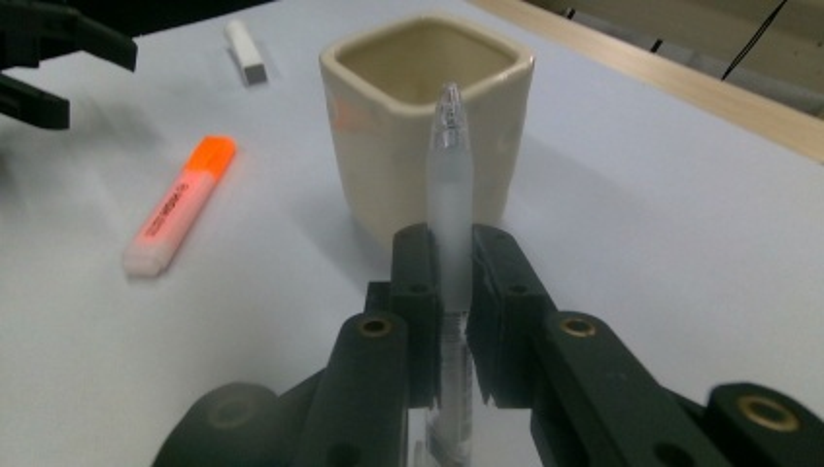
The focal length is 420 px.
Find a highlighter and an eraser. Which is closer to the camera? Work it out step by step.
Highlighter: pixel (152, 248), depth ≈ 24.2 cm
Eraser: pixel (243, 49), depth ≈ 38.7 cm
Depths: 24.2 < 38.7
Closer: highlighter
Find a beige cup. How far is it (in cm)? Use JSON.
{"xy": [387, 67], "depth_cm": 22.8}
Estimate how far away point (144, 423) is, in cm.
19.1
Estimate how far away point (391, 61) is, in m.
0.227
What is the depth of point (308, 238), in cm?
26.3
